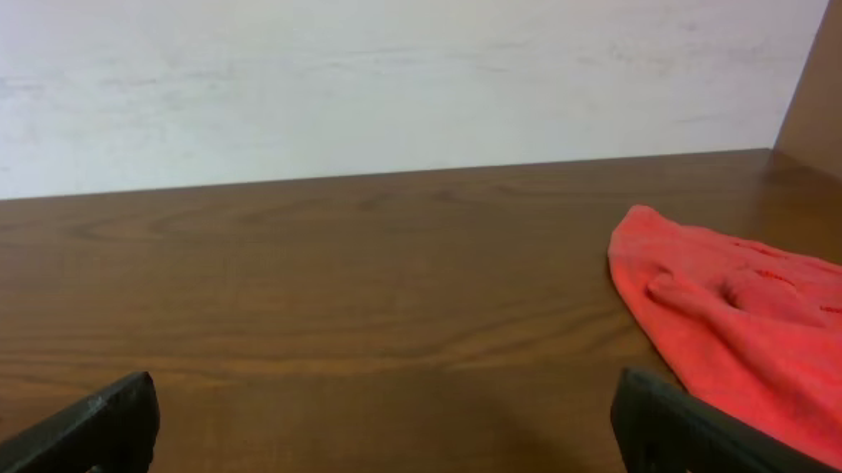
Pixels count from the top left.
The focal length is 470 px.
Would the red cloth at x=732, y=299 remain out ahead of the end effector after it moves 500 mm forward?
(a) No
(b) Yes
a
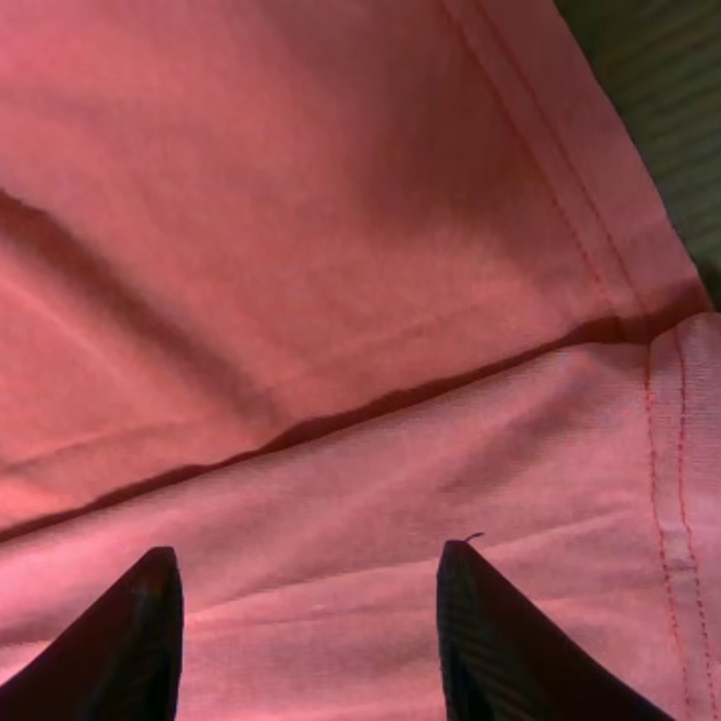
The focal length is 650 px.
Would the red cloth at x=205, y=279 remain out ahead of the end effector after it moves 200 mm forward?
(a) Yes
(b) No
b
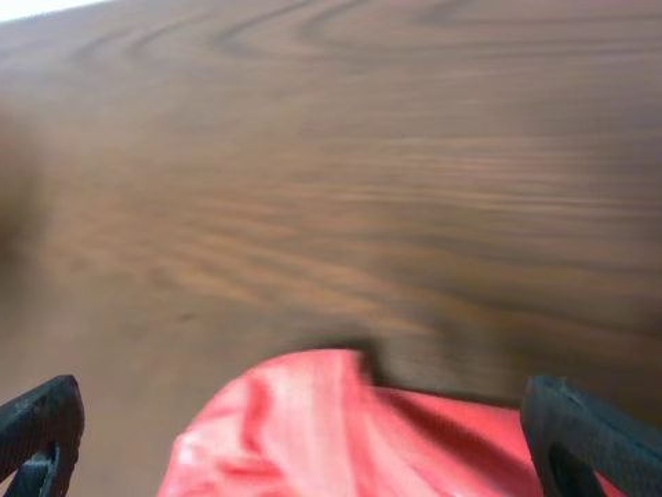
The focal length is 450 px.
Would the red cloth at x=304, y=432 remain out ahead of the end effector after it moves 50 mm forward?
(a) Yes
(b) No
a
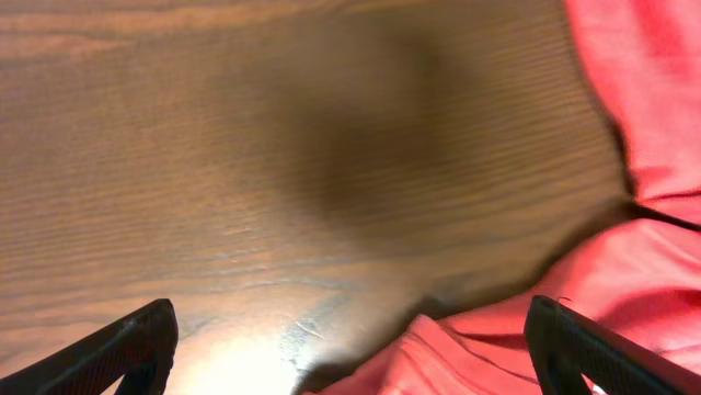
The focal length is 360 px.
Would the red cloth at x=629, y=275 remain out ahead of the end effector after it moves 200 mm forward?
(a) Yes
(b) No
b
